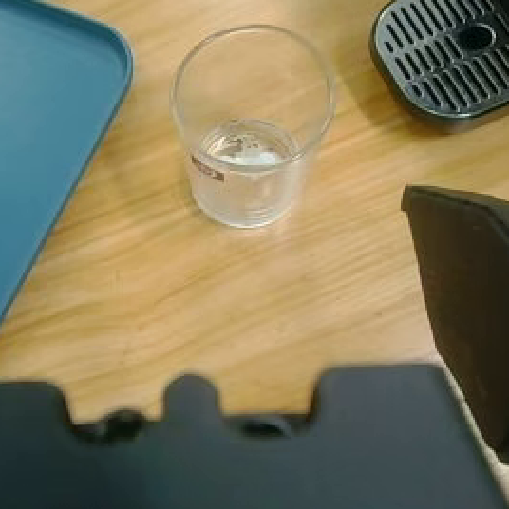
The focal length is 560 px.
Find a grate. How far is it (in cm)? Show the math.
Position in the image: (454, 57)
Endpoints: (401, 94), (504, 19)
Size in pixels = √((504 − 401)² + (94 − 19)²) = 127 px
Real size ≈ 7.2 cm
Depth = focal length × real size ÷ size in pixels = 560 × 7.2 ÷ 127 = 31.7 cm
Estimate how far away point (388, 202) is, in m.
0.313
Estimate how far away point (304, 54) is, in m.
0.261
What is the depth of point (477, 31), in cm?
31.2
